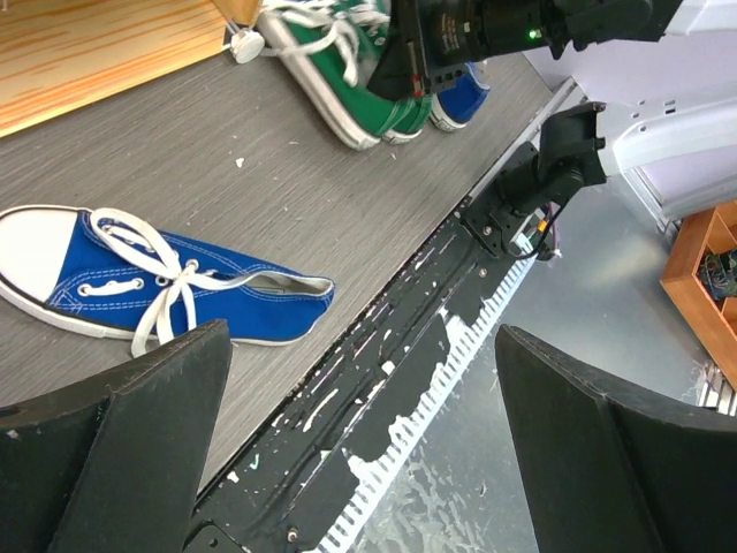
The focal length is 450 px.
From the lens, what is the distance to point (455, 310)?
0.520 meters

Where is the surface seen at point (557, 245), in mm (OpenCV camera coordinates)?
(266, -45, 636)

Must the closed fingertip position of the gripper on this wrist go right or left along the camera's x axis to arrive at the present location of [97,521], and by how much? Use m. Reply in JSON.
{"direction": "left", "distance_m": 0.043}

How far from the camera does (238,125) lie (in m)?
0.450

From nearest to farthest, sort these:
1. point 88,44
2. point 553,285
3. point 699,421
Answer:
point 699,421 → point 88,44 → point 553,285

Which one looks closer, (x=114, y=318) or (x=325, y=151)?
(x=114, y=318)

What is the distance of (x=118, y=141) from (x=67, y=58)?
0.250 ft

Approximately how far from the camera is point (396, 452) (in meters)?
0.442

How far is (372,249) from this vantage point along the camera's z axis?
489 millimetres

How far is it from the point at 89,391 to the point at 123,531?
2.7cm

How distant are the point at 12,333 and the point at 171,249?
0.128m

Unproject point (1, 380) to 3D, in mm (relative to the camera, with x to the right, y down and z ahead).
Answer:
(-260, 73, 316)

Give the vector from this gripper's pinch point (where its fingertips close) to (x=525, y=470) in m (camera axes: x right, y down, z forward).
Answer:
(0.045, 0.035, -0.028)

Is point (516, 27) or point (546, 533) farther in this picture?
point (516, 27)

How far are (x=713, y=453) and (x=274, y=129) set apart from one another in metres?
0.469

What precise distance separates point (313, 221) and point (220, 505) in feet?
0.883

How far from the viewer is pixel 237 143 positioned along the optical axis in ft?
1.459

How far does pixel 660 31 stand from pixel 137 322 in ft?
1.473

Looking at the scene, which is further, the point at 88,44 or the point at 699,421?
the point at 88,44

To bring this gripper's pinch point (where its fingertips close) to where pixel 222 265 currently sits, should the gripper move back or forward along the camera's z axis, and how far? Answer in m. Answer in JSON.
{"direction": "forward", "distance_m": 0.205}

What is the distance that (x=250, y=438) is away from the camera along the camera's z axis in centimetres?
38.5

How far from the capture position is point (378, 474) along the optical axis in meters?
0.427

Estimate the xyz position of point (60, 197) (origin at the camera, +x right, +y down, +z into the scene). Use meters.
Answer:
(-0.249, -0.065, 0.360)

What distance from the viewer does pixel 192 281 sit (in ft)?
1.131

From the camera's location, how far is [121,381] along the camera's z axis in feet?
0.293

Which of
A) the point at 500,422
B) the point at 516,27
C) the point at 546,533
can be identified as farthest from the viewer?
the point at 500,422

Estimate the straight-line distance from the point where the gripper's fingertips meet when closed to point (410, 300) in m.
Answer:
0.349
